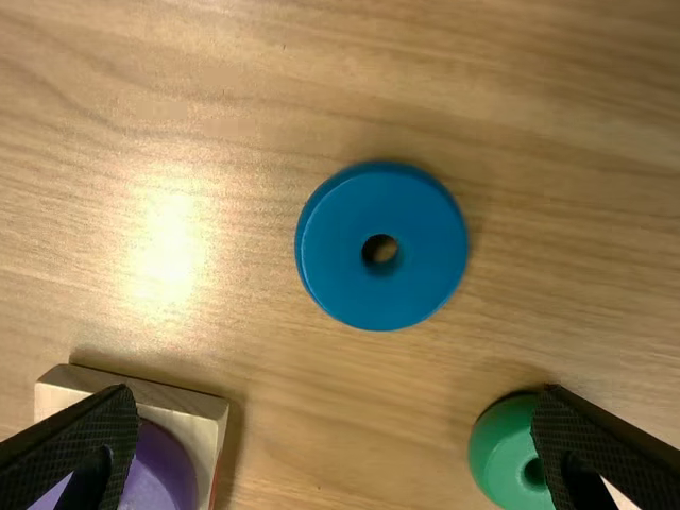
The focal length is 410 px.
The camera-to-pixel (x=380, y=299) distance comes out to 6.3 inches.
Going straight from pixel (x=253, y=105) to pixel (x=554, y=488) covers 6.0 inches.
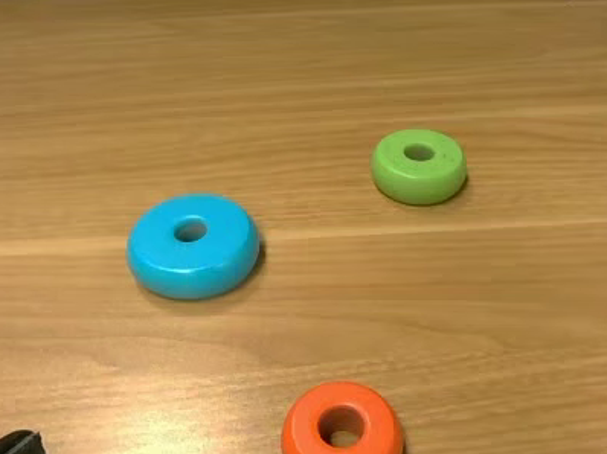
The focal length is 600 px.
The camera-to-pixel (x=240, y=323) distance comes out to 10.6 inches.
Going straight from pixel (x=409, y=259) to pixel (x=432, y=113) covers 5.5 inches.
